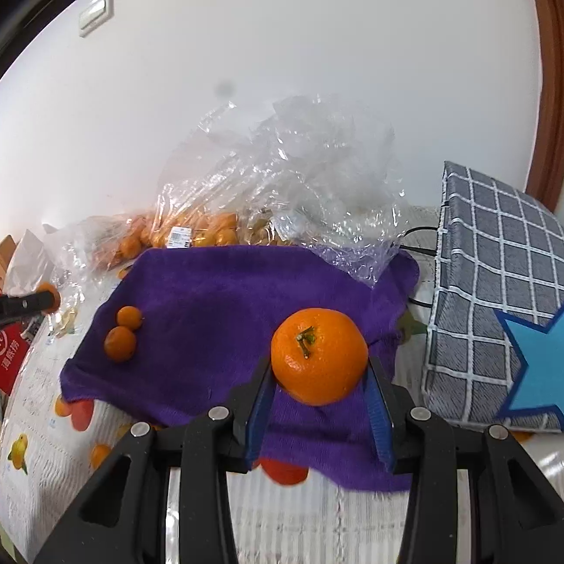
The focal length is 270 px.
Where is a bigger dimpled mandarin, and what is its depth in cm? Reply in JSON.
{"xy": [319, 356], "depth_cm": 9.9}
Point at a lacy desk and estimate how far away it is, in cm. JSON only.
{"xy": [336, 521], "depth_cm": 13.8}
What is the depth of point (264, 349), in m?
0.242
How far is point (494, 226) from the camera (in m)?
0.263
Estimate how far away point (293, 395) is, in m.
0.104
